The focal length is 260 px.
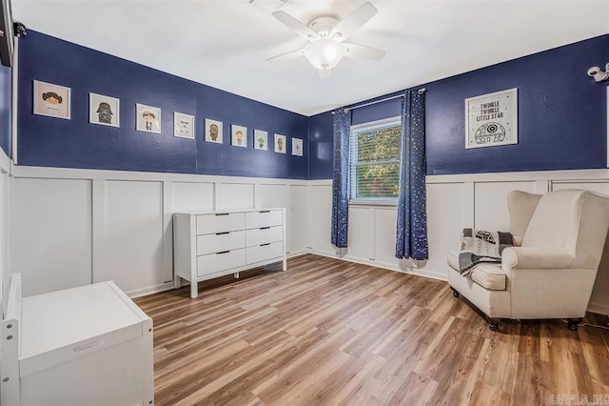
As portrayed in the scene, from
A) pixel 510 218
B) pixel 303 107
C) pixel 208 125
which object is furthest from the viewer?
pixel 303 107

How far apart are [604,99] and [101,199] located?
452 cm

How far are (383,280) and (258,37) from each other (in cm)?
283

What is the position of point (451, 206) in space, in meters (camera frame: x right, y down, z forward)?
(1.72, 0.04, 3.07)

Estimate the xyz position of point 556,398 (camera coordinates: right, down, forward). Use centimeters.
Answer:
(124, 96, 129)

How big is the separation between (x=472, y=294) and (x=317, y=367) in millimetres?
1487

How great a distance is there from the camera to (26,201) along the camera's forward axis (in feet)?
6.88

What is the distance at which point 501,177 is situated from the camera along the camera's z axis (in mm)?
2713

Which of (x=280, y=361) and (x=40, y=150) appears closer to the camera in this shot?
(x=280, y=361)

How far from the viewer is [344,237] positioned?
3.95 metres

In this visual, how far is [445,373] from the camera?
1.50 m

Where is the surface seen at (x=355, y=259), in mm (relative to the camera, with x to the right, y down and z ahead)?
(766, 852, 3943)

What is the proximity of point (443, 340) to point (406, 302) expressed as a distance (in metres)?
0.67

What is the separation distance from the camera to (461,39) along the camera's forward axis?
7.41 feet

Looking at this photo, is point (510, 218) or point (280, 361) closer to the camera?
point (280, 361)

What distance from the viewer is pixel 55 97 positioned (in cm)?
222

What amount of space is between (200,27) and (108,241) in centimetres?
207

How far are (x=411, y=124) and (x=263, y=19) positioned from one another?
2.10m

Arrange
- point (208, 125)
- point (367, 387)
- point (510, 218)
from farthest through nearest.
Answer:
point (208, 125), point (510, 218), point (367, 387)

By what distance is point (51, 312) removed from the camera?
3.97 feet

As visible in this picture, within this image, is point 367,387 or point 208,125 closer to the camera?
point 367,387

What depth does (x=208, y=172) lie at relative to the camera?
3.25m

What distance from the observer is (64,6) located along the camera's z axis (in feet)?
6.11
